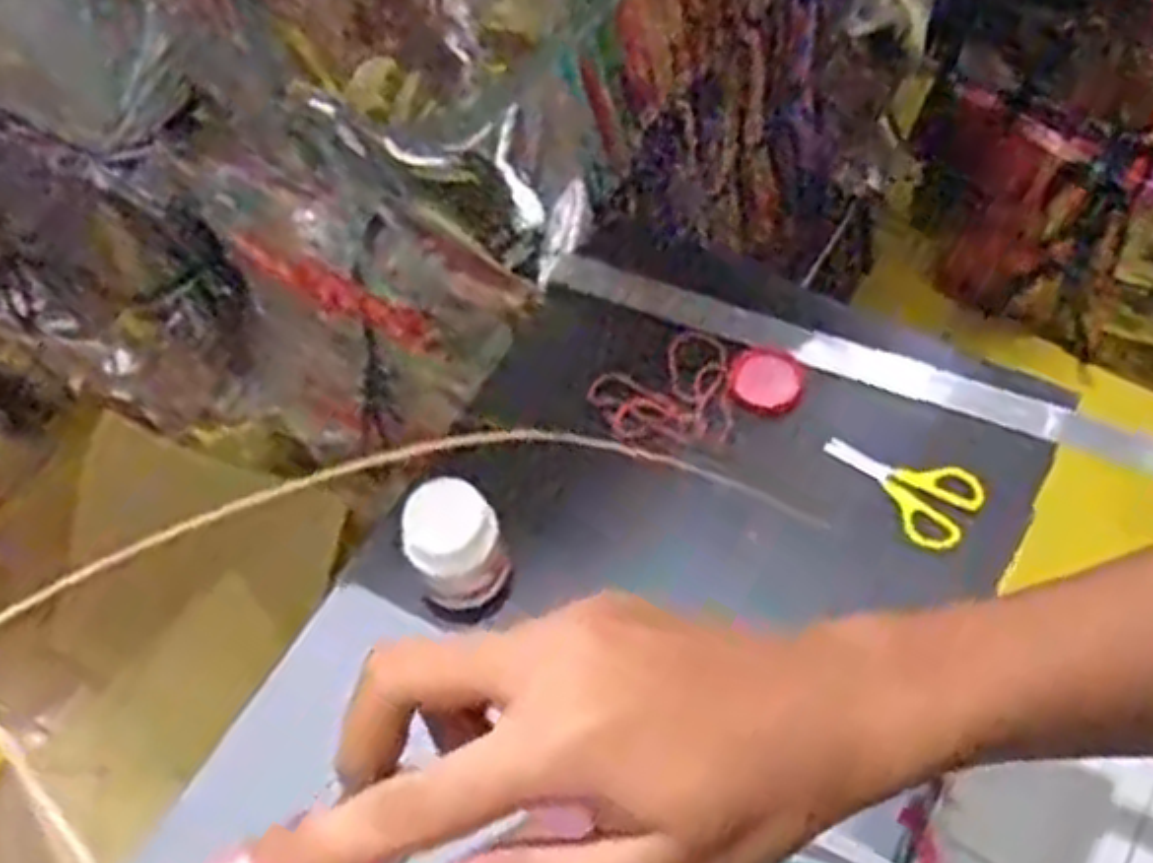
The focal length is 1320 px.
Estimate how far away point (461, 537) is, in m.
0.823
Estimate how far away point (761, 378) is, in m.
0.961
